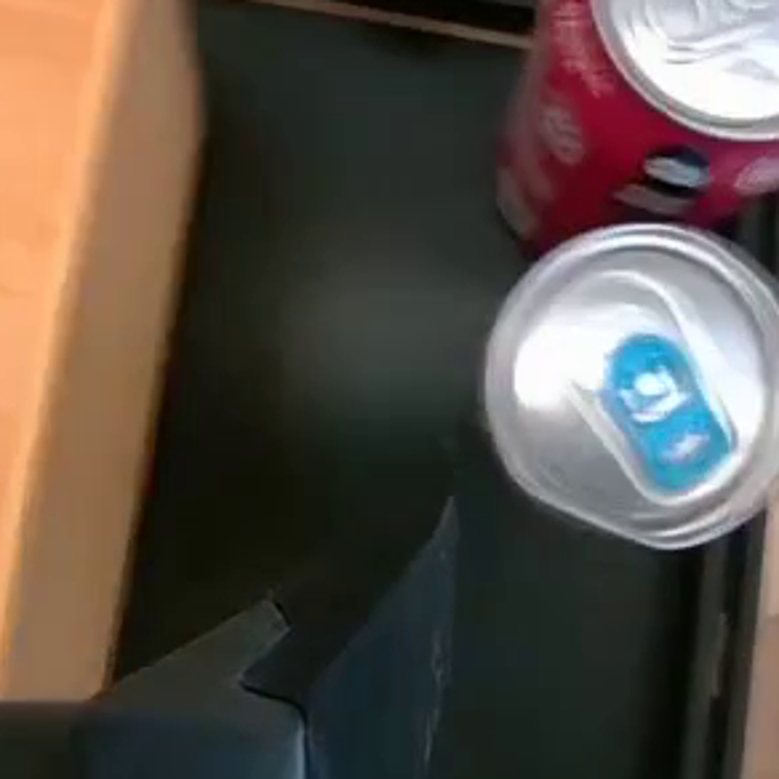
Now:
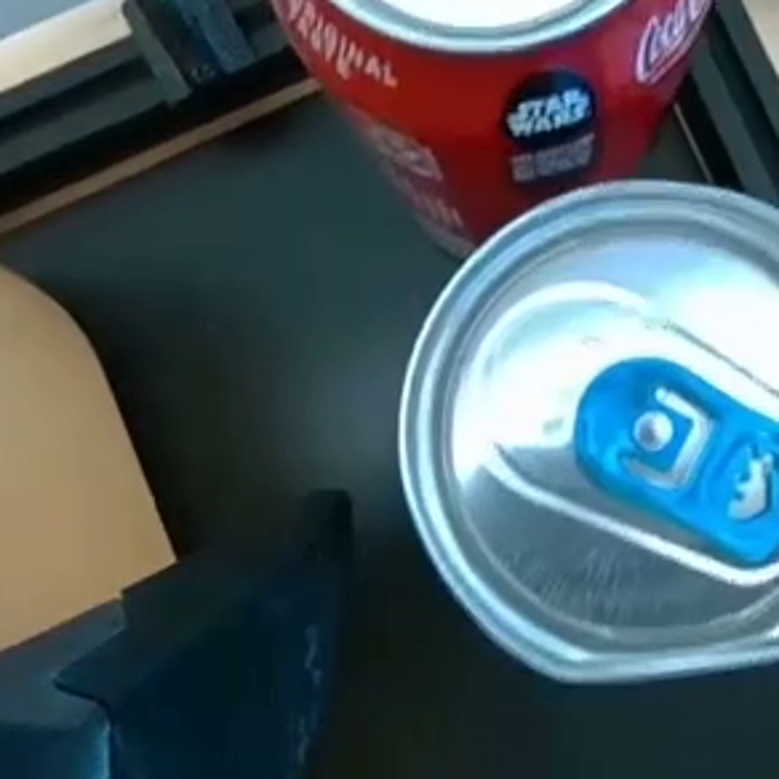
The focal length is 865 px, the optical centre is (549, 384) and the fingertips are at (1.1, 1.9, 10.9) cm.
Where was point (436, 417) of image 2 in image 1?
[532, 305]
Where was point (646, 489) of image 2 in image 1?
[627, 415]
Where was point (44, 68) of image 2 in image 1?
out of view
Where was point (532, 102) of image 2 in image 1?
[668, 160]
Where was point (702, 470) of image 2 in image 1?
[662, 423]
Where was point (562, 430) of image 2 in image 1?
[601, 355]
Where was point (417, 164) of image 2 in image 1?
[563, 148]
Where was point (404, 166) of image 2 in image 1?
[548, 144]
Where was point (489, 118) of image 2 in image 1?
[639, 154]
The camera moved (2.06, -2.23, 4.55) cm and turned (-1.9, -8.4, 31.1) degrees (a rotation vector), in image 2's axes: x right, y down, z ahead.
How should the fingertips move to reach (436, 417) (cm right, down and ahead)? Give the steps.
Match in image 1: (532, 305)
Lens distortion: small
Corrected for the turn = (532, 305) rotated by (1.9, 8.4, -31.1) degrees = (607, 263)
Parallax in x = 607 - 436 = 171 px
Pixels from centre = 607 - 549 = 58 px
Depth = (focal length * move right - pixels from centre * move ahead) / parallax = (865 * 2.06 - 58 * 4.55) / 171 = (1781.9 - 263.9) / 171 = 1518 / 171 = 8.9 cm
Right of the camera = (x - centre x) * depth / focal length = (436 - 549) * 8.9 / 865 = -1.2 cm
Down from the camera = (y - centre y) * depth / focal length = (417 - 384) * 8.9 / 865 = 0.3 cm
From the fingertips = (right, down, depth) - fingertips = (-1.2, 0.3, 8.9) - (1.1, 1.9, 10.9) = (-2.3, -1.6, -2.0) cm
Would closing now pinch that exact spot? no
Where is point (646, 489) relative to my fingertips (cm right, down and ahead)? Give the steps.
Match in image 1: (627, 415)
Lens distortion: small
Corrected for the turn = (627, 415) rotated by (1.9, 8.4, -31.1) degrees = (749, 308)
Parallax in y = 308 - 489 = -181 px
Pixels from centre = 308 - 384 = -76 px
Depth = (focal length * move down - pixels from centre * move ahead) / parallax = (865 * (-2.23) - (-76) * 4.55) / (-181) = (-1928.95 - (-345.8)) / (-181) = -1583.15 / (-181) = 8.7 cm
Right of the camera = (x - centre x) * depth / focal length = (646 - 549) * 8.7 / 865 = 1.0 cm
Down from the camera = (y - centre y) * depth / focal length = (489 - 384) * 8.7 / 865 = 1.1 cm
From the fingertips = (right, down, depth) - fingertips = (1.0, 1.1, 8.7) - (1.1, 1.9, 10.9) = (-0.1, -0.8, -2.2) cm
Would closing now pinch that exact spot? maybe
